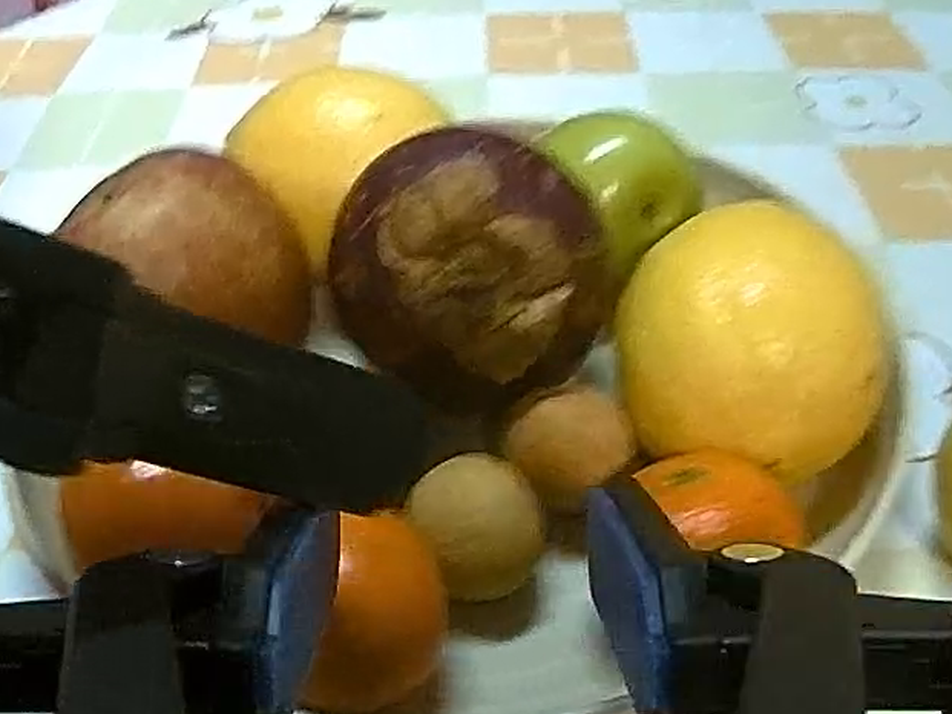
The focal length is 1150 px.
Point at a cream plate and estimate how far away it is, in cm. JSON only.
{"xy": [526, 661], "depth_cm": 19.6}
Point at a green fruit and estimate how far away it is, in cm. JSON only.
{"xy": [629, 163], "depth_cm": 26.8}
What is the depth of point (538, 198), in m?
0.224
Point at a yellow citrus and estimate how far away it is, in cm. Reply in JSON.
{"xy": [748, 322], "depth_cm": 20.6}
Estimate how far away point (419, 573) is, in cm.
18.4
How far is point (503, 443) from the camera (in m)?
0.224
